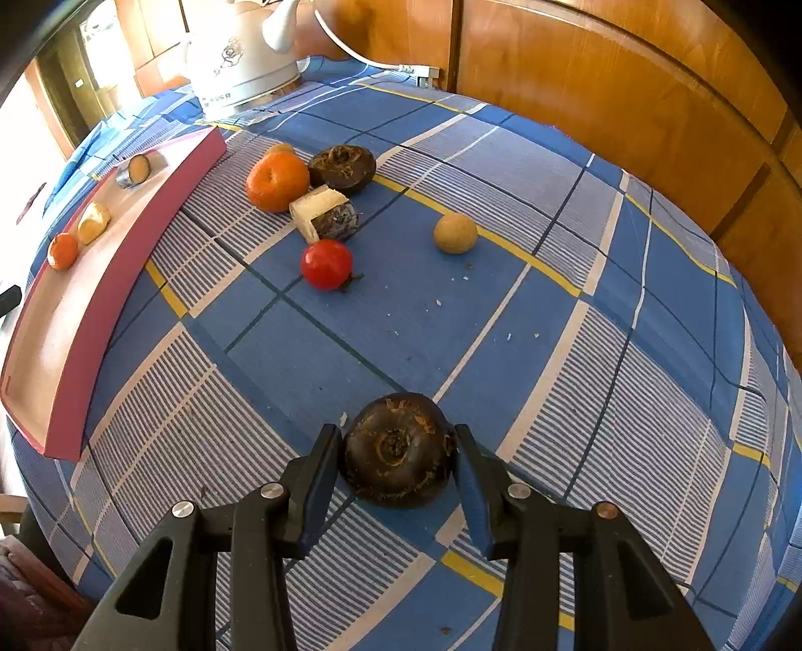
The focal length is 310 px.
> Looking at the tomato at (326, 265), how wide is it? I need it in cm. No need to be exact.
3
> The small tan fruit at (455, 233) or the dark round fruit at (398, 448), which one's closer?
dark round fruit
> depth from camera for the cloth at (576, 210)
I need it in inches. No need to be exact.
7
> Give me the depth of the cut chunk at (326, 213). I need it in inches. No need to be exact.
6
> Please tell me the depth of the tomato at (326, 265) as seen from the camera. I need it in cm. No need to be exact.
14
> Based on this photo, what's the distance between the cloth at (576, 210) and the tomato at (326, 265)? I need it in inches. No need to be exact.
7
